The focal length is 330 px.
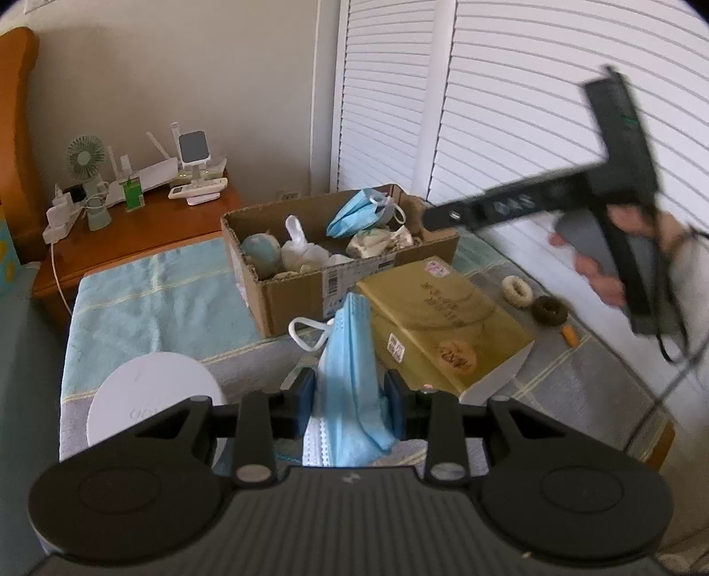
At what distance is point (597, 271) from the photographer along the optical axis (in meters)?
0.183

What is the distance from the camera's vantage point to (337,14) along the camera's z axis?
0.671 metres

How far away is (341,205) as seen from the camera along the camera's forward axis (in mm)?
403

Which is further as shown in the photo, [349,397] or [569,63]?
[569,63]

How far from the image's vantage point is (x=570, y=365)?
0.946 ft

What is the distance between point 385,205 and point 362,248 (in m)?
0.055

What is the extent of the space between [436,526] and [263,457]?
1.57 inches

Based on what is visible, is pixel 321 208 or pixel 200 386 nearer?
pixel 200 386

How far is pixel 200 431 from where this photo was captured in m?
0.074

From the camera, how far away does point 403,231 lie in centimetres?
37.5

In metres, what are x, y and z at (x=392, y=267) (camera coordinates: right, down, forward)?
(0.040, -0.029, 0.314)

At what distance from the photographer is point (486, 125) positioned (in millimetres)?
411

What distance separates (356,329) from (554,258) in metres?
0.369

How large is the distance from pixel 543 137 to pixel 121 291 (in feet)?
1.857

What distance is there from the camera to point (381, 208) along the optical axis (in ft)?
1.181

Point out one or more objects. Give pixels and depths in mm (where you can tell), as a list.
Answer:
- teal ball (261,253): 325 mm
- folded blue face mask (348,355): 132 mm
- cream ring (516,289)
- brown ring (549,312)
- gold tissue pack (443,324): 244 mm
- box (287,288): 268 mm

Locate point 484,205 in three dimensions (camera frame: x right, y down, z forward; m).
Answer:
(0.080, -0.055, 0.181)
